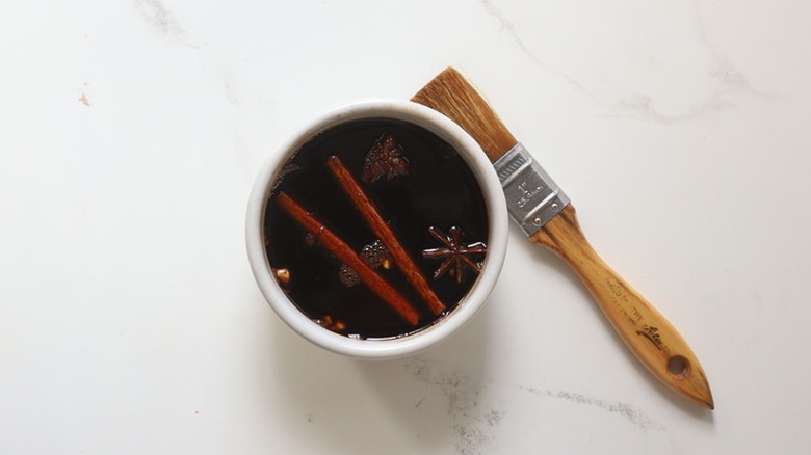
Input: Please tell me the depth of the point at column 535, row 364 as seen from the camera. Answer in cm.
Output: 55.8 cm
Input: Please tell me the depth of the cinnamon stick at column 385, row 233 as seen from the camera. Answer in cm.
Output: 51.8 cm
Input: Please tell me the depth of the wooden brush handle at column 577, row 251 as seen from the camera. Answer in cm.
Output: 54.5 cm
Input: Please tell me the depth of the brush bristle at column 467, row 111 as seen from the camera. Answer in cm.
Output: 53.9 cm
